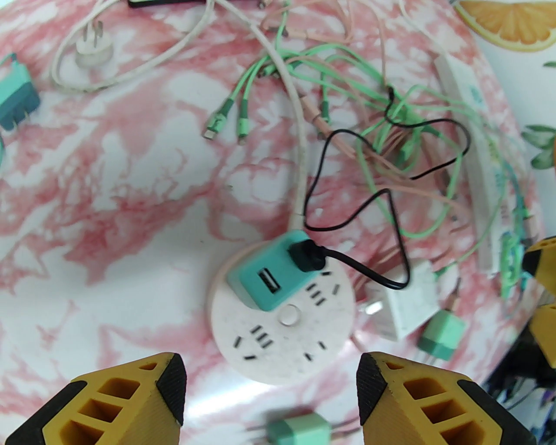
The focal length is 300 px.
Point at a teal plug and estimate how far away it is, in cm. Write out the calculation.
Pixel: (271, 278)
Opposite edges: (260, 250), (293, 294)
Size in pixels = √((293 − 260)² + (294 − 250)²) = 55 px
Actual size ≈ 2.6 cm
Depth = focal length × actual size ÷ size in pixels = 300 × 2.6 ÷ 55 = 14.2 cm
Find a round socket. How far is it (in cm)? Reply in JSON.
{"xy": [282, 343], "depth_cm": 17.9}
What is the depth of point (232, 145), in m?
0.215
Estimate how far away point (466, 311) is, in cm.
27.9
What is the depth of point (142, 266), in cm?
18.5
